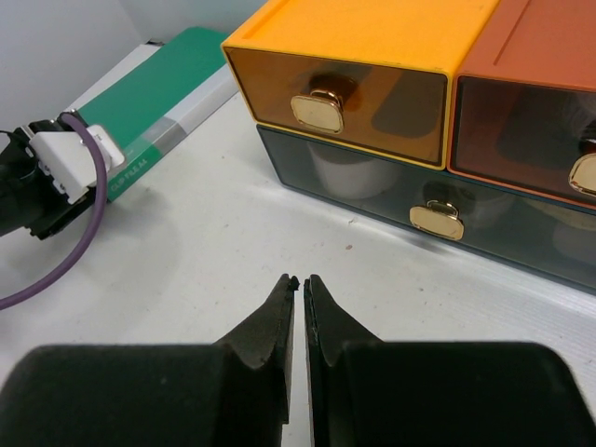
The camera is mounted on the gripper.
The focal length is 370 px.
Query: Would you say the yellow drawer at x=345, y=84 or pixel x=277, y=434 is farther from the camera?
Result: yellow drawer at x=345, y=84
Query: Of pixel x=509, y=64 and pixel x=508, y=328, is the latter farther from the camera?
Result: yes
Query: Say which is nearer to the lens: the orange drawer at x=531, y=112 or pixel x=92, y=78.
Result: orange drawer at x=531, y=112
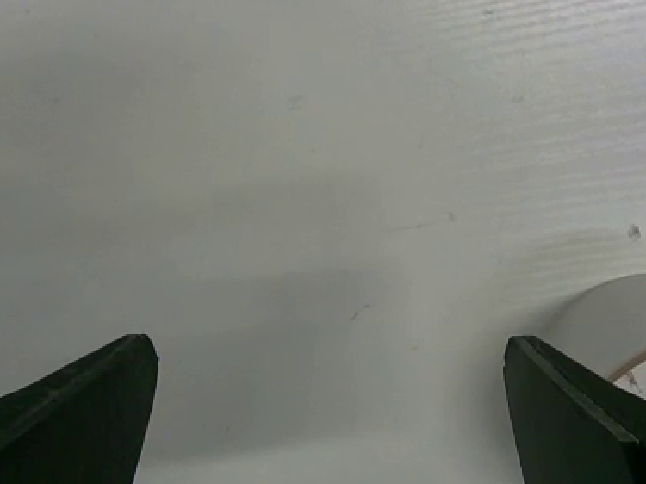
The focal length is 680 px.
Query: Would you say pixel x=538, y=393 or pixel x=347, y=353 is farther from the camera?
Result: pixel x=347, y=353
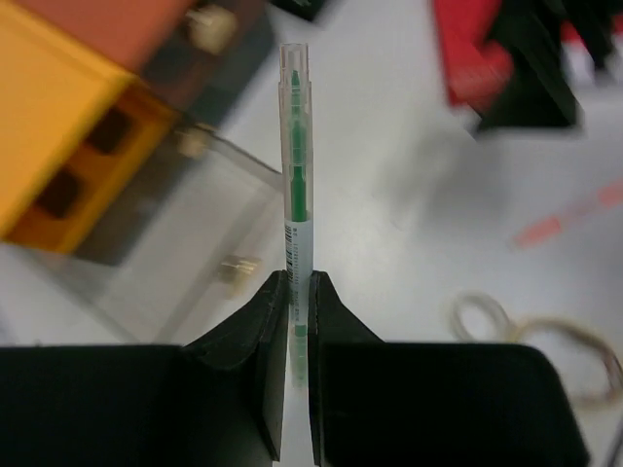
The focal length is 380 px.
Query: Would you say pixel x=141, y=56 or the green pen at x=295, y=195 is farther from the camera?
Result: pixel x=141, y=56
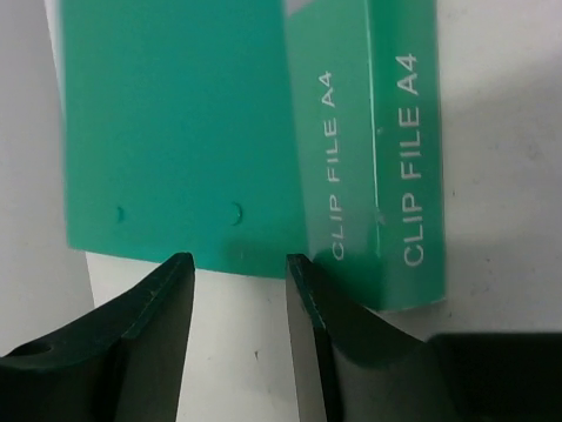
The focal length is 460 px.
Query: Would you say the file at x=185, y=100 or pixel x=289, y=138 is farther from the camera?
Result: file at x=185, y=100
